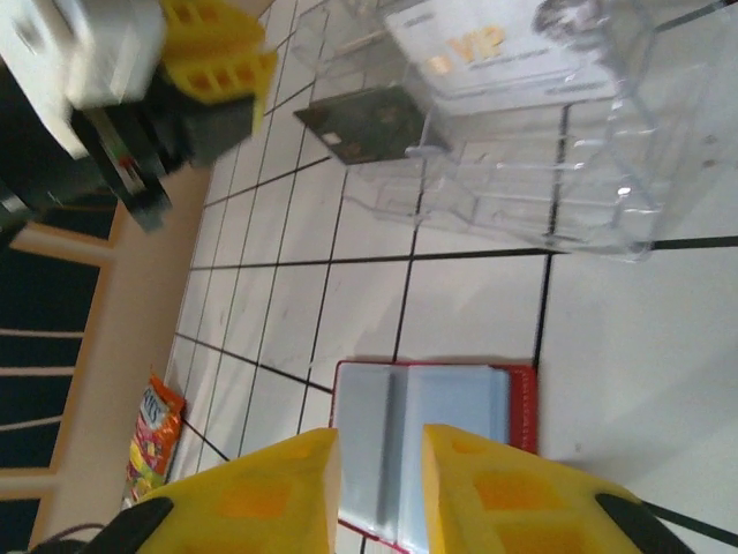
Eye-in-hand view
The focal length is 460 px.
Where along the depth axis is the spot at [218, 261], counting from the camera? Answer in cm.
Its depth is about 60.2 centimetres.
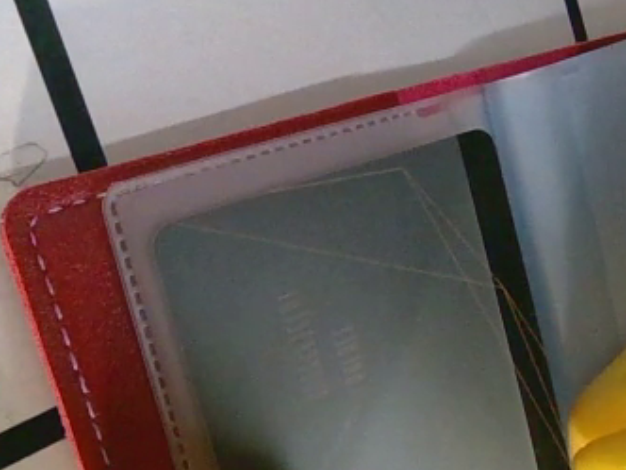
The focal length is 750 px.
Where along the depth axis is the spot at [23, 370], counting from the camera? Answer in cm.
Its depth is about 8.4 centimetres.
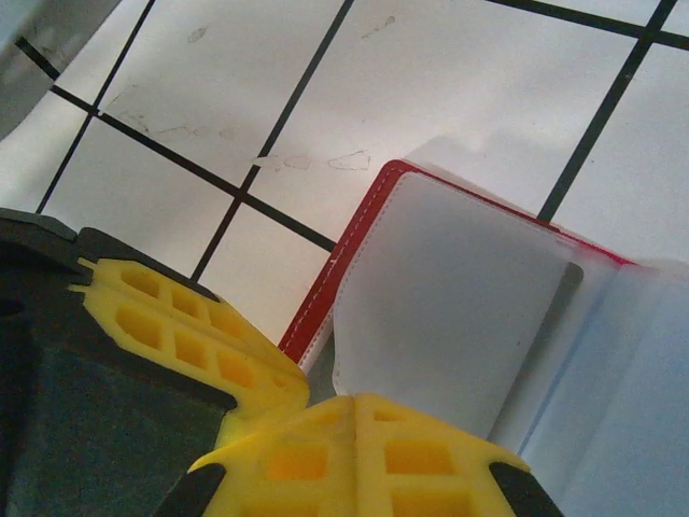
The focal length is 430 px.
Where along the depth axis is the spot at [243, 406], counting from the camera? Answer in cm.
Its depth is about 8.7 centimetres.
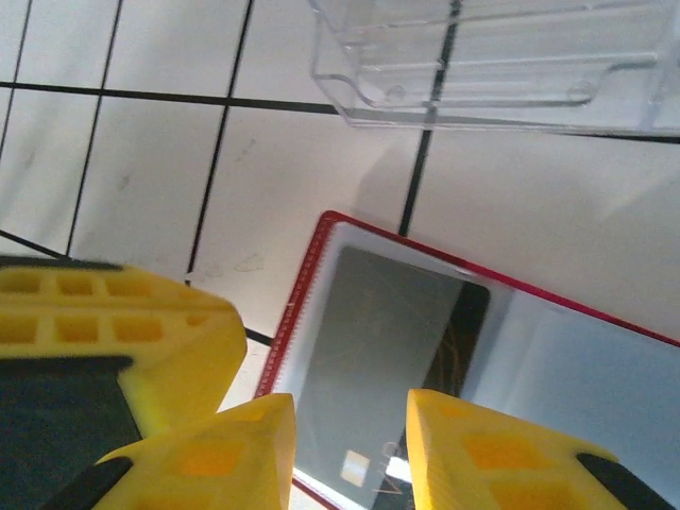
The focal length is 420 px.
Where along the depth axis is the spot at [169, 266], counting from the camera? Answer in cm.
Its depth is about 20.7 centimetres.
